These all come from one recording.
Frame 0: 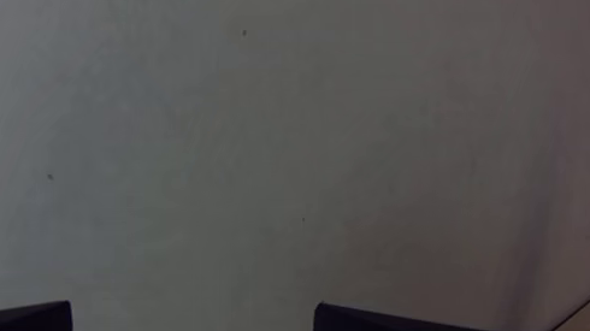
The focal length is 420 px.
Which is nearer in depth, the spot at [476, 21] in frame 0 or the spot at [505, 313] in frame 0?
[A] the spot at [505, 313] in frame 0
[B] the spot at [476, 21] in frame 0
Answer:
B
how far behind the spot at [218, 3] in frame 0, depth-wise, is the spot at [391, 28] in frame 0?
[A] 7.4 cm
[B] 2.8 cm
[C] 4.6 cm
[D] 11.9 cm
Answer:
A
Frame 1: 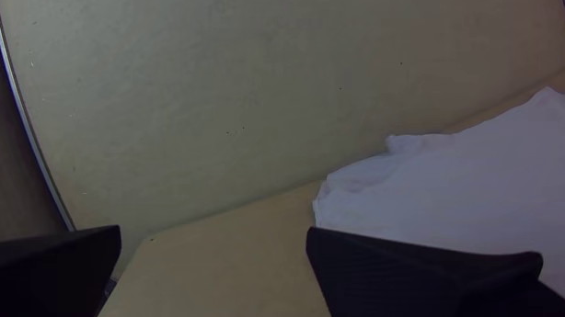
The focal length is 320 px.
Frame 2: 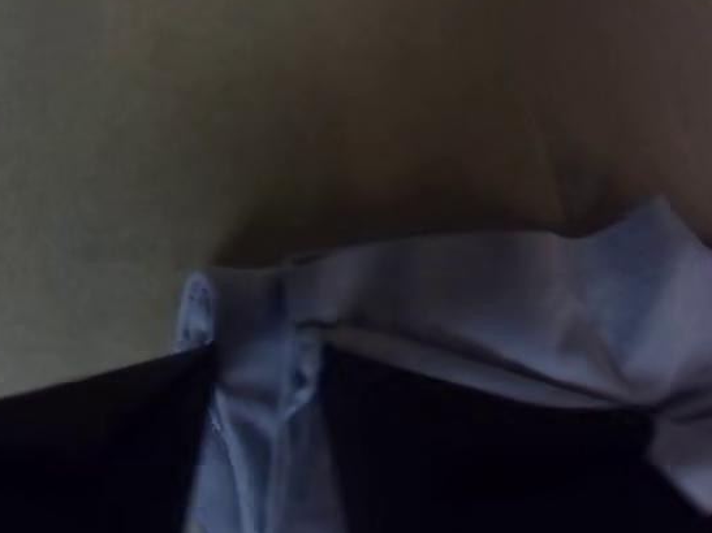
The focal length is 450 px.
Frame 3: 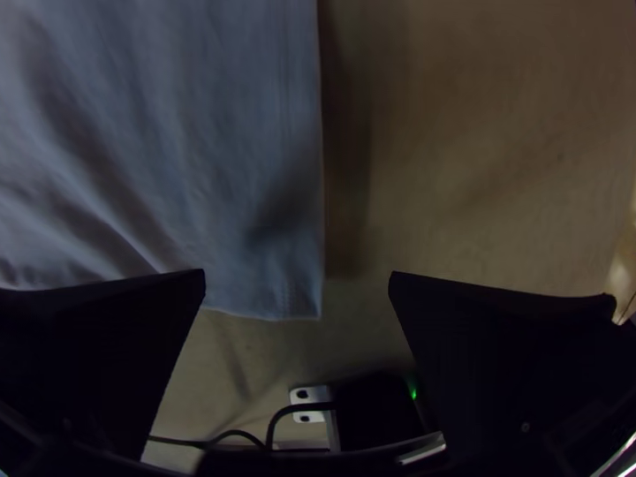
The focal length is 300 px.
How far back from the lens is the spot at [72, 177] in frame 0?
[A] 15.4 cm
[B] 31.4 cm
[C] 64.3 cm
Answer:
B
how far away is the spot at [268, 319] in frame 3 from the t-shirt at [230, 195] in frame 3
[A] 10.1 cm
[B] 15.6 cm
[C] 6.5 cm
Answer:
C
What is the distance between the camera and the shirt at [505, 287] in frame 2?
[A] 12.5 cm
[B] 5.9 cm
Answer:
A
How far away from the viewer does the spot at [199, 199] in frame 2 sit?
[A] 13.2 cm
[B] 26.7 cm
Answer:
A
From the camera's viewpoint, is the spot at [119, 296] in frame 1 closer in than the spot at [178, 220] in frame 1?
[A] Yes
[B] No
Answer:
A
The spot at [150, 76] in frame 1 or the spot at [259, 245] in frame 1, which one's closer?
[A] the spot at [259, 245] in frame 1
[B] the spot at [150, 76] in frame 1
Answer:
A
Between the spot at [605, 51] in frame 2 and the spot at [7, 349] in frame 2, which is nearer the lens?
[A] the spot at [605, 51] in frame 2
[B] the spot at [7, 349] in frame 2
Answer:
B
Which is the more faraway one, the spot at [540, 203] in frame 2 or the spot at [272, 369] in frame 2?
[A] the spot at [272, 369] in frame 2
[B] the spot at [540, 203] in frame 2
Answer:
B
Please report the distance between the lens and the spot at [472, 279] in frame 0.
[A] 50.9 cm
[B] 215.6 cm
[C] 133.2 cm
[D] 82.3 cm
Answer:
A
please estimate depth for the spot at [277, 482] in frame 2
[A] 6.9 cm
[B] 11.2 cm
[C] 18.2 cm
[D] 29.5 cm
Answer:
B
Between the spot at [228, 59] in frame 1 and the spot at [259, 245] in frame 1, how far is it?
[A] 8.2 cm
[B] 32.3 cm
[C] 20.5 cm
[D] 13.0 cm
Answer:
B
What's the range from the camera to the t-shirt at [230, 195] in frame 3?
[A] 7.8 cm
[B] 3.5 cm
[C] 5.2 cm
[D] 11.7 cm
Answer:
D
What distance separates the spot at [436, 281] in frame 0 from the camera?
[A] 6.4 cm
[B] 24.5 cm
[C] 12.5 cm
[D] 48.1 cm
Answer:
D
